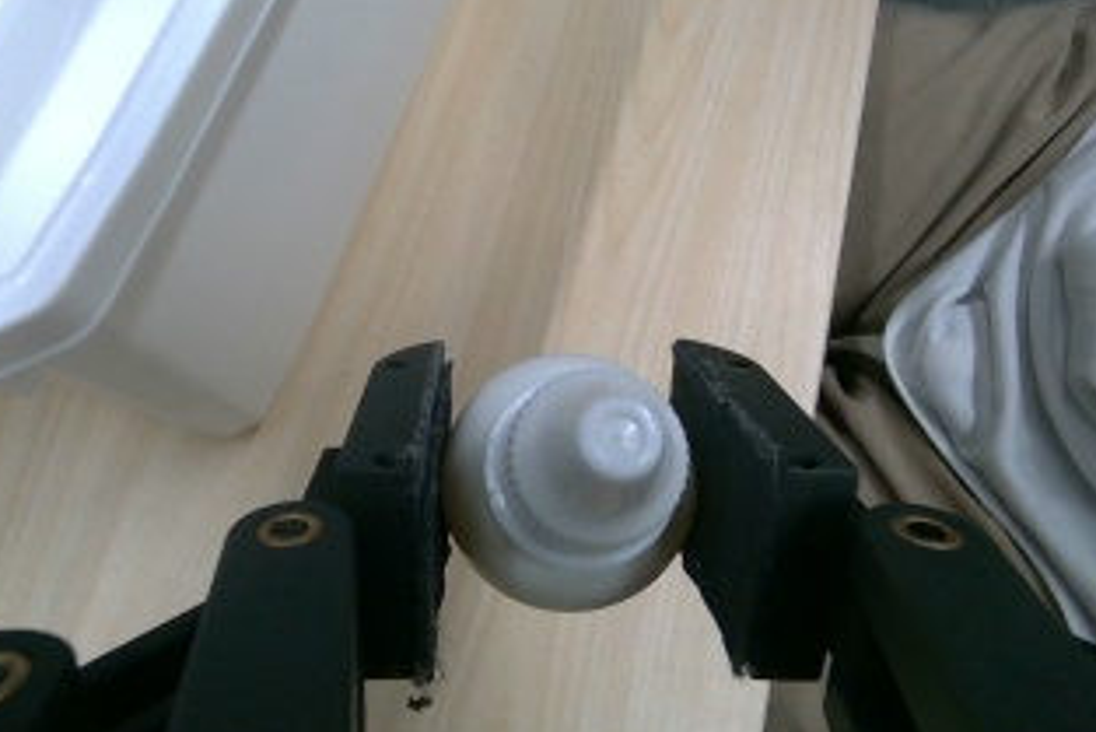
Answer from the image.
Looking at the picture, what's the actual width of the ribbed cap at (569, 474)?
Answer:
2.0 centimeters
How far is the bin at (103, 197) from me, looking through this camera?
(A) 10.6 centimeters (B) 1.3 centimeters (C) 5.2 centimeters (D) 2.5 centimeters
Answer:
A
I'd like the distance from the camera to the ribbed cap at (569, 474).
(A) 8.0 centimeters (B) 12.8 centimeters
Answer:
A
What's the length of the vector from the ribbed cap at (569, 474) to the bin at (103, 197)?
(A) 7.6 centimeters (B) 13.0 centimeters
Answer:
A
